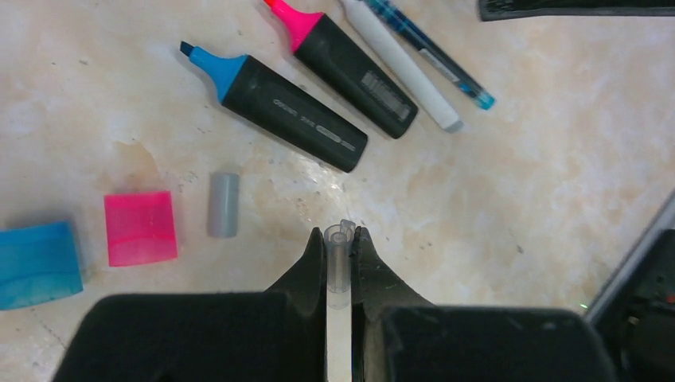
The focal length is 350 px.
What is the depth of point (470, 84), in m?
0.212
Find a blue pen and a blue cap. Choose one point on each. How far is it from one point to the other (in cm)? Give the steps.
Blue pen: pixel (392, 16), depth ~ 19.4 cm
Blue cap: pixel (40, 278), depth ~ 13.2 cm
Offset across the image ~ 19.7 cm
Depth offset = 19.4 - 13.2 = 6.2 cm
Distance = sqrt(offset across the image**2 + depth offset**2) = sqrt(19.7**2 + 6.2**2) = 20.7 cm
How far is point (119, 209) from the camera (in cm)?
14.2
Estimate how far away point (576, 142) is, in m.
0.258
